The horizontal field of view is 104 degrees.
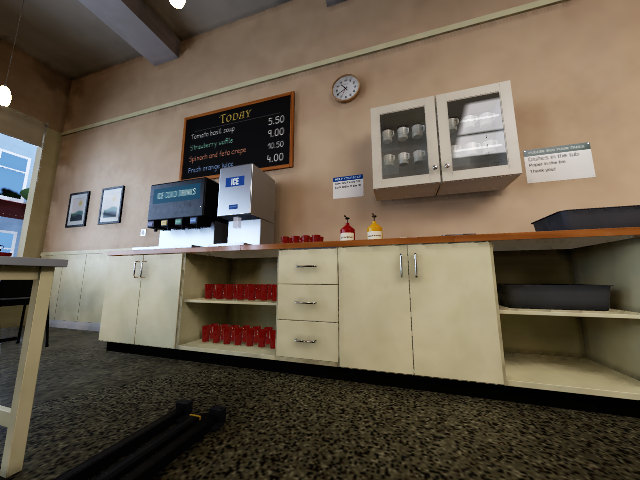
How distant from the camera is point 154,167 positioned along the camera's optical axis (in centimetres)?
330.2

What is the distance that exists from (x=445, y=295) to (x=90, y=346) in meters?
3.25

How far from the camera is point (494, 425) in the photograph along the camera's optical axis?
1.15m

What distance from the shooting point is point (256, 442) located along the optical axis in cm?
102.5

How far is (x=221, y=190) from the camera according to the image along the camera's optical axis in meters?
2.31

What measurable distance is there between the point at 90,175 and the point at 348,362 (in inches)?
177.27

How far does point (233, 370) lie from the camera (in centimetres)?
182.7

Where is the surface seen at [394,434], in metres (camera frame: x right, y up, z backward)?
(0.322, -0.840, -1.078)

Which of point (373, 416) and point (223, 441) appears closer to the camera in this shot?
point (223, 441)

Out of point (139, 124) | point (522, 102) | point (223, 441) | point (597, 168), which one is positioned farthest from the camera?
point (139, 124)

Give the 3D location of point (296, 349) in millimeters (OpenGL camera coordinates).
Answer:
(-159, -743, -1693)

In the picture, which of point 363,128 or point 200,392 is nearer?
point 200,392

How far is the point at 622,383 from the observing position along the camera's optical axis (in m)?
1.29

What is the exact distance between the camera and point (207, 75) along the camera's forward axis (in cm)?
325.0

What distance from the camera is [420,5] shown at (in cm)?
247.8

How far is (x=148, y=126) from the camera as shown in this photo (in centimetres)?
345.8

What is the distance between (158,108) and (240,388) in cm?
372.0

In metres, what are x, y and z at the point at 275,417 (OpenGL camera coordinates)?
(-0.216, -0.860, -1.209)

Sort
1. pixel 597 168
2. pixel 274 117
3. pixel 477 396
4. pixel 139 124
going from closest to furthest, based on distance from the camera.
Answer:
1. pixel 477 396
2. pixel 597 168
3. pixel 274 117
4. pixel 139 124

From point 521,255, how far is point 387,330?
4.130 feet

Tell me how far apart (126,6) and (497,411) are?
16.145 feet

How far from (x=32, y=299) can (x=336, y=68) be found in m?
2.97

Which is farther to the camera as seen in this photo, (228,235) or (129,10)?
(129,10)
